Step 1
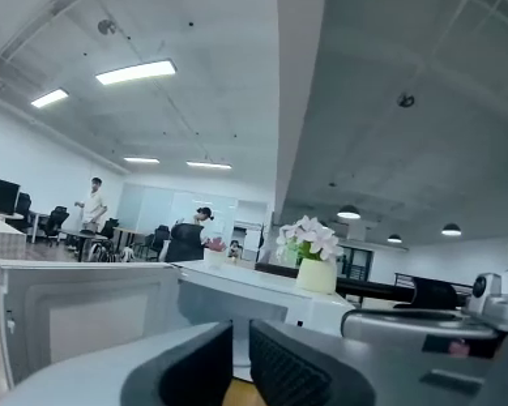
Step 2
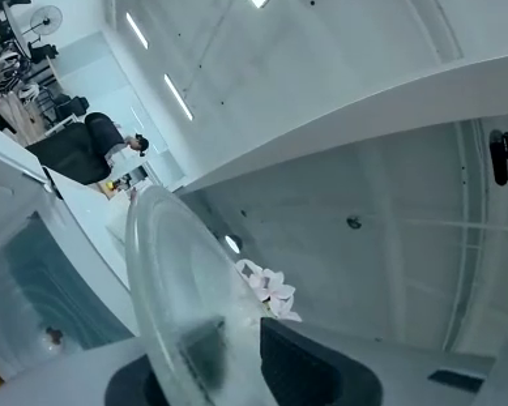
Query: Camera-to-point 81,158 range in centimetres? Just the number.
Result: 91
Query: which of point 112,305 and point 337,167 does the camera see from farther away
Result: point 337,167
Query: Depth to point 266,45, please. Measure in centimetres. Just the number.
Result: 217
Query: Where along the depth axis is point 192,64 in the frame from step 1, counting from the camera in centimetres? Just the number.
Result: 227
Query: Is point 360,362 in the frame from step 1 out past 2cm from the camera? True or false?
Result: True.
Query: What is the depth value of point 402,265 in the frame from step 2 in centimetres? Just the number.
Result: 214
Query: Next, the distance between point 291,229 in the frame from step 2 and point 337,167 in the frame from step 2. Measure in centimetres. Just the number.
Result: 146
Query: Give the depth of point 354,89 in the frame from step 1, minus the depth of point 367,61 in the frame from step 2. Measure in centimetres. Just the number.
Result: 38
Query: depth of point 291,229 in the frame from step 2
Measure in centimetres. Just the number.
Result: 337
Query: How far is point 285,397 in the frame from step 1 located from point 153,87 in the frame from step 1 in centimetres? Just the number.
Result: 353
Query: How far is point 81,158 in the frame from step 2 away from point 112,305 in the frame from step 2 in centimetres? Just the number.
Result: 120
